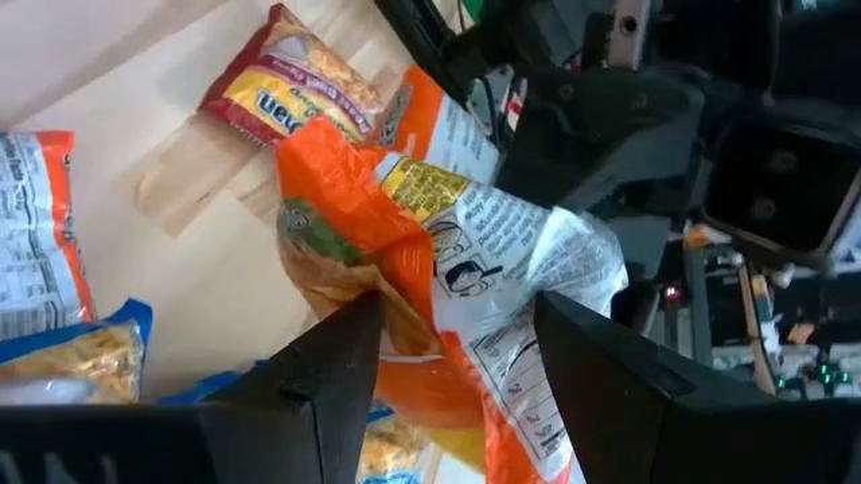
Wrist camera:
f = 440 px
How much lateral travel brings the tool tip in line with the crinkly orange plastic noodle packet at (x=444, y=284)? Reply in plain English.
Looks like 0.7 centimetres left.
image from the wrist: is it up or down to get on the crinkly orange plastic noodle packet at (x=444, y=284)
Reply in plain English.
I'd say up.
how far away is the crinkly orange plastic noodle packet at (x=444, y=284) from the camera in this shot
Reply in plain English.
It's 9.8 centimetres away.
